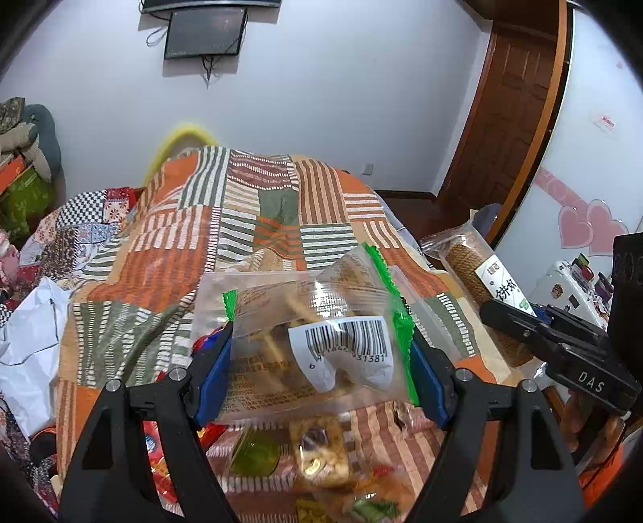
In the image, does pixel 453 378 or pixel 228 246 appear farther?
pixel 228 246

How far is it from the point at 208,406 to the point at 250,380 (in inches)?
0.90

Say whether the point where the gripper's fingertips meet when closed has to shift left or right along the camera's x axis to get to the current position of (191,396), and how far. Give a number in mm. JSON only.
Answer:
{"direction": "left", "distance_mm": 42}

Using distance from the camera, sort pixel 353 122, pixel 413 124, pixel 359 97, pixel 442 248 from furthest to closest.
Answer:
pixel 413 124
pixel 353 122
pixel 359 97
pixel 442 248

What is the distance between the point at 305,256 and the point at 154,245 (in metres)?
0.307

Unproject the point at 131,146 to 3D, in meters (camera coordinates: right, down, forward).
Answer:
(-1.089, -0.646, 0.981)

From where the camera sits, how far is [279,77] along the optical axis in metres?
1.102

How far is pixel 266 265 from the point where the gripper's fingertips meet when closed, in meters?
0.330

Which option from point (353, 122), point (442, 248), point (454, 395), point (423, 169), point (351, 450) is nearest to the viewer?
point (454, 395)

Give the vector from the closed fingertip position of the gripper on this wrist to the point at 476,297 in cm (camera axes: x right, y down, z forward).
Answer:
(10.6, -0.9, 1.5)

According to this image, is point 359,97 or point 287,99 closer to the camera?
point 287,99

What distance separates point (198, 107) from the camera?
3.424ft

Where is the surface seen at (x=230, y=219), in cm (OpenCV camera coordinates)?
(-18.6, -8.2, 47.5)

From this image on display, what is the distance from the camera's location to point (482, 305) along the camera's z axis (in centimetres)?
13.8

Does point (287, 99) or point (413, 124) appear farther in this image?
point (413, 124)

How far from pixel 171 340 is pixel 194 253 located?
19.6cm

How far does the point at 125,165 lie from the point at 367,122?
5.269ft

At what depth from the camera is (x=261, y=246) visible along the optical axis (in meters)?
0.504

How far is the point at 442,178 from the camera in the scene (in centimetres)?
209.5

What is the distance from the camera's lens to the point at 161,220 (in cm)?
44.0

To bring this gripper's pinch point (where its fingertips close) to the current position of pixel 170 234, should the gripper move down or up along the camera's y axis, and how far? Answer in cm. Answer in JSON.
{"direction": "up", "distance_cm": 8.3}

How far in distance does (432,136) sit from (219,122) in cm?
168.3

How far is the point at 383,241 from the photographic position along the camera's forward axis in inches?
21.90

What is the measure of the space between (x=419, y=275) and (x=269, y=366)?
40.7cm

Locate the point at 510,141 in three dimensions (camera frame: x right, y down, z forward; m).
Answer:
(1.473, -0.926, 1.348)

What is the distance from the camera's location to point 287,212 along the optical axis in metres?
0.586

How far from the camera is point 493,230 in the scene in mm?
1113
